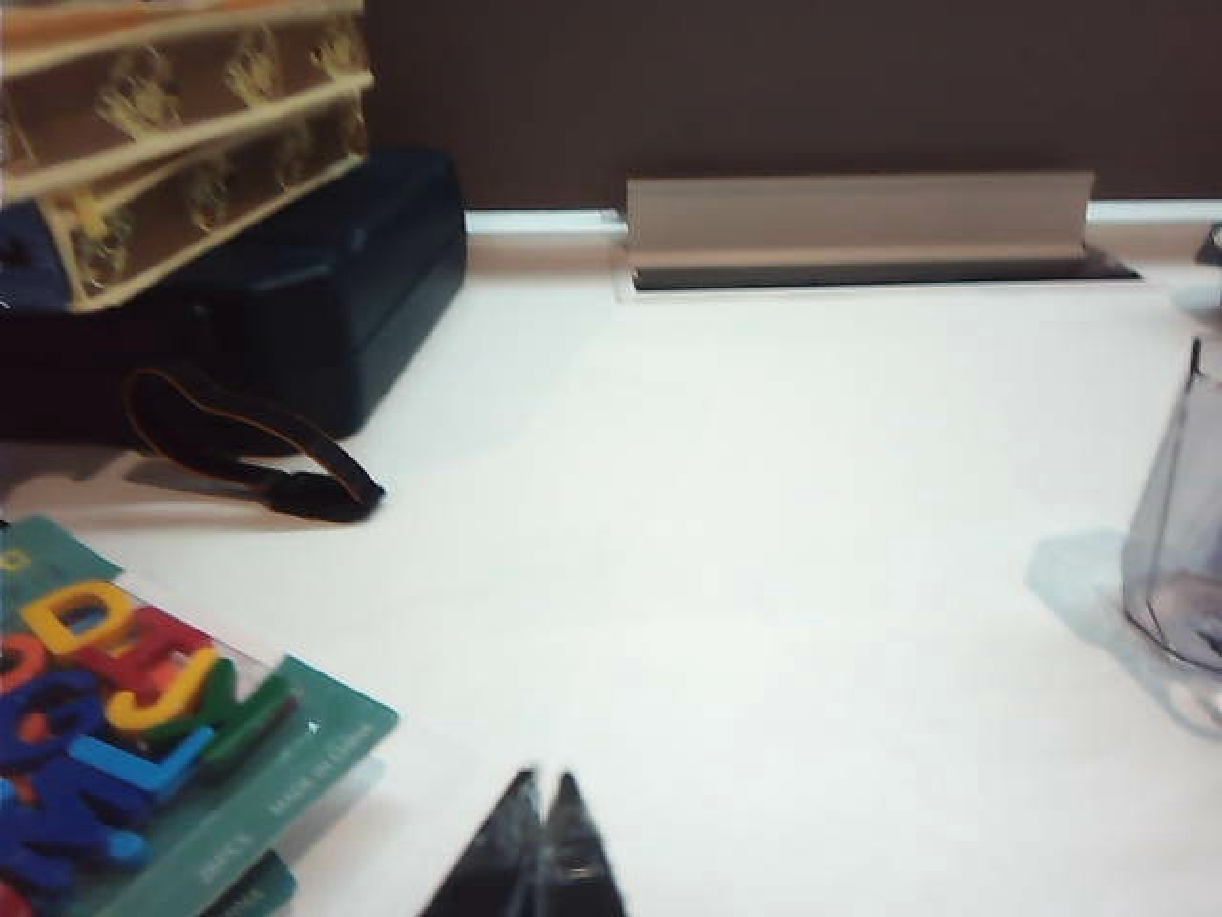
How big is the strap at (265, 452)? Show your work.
True size ≈ 12.0 cm
Endpoints: (124, 385), (376, 505)
Apparent size = sqrt((376 - 124)^2 + (505 - 385)^2) = 279 px
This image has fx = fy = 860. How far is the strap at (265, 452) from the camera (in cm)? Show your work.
Depth = focal length * true size / apparent size = 860 * 12.0 / 279 = 37.0 cm
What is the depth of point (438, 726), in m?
0.285
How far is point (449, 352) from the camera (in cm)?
52.9
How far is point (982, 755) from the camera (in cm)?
27.6
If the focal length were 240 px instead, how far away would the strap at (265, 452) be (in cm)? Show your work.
Depth = focal length * true size / apparent size = 240 * 12.0 / 279 = 10.3 cm
